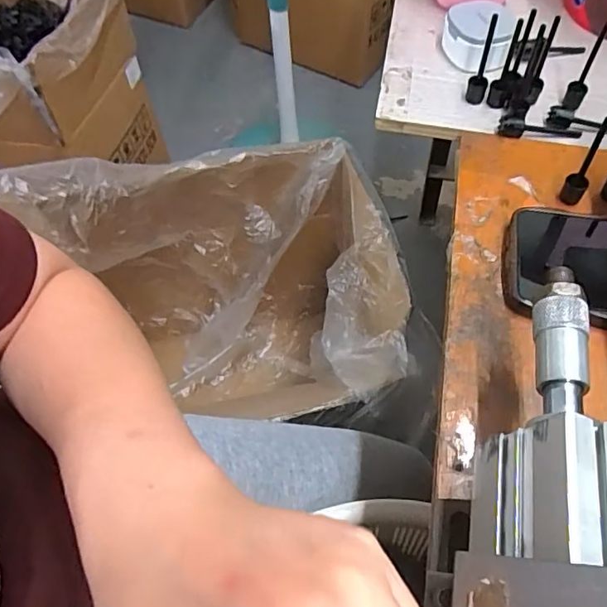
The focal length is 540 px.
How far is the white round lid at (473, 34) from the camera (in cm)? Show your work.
Edge pixels: (440, 39), (511, 39)
Actual span ≈ 5.8 cm
Apparent span = 511 - 440 = 71 px
Depth = focal length * actual span / apparent span = 540 * 5.8 / 71 = 44.1 cm
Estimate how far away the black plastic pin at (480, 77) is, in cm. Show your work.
Edge pixels: (498, 14), (469, 104)
Actual span ≈ 6.9 cm
Apparent span = sqrt((498 - 469)^2 + (104 - 14)^2) = 95 px
Depth = focal length * actual span / apparent span = 540 * 6.9 / 95 = 39.2 cm
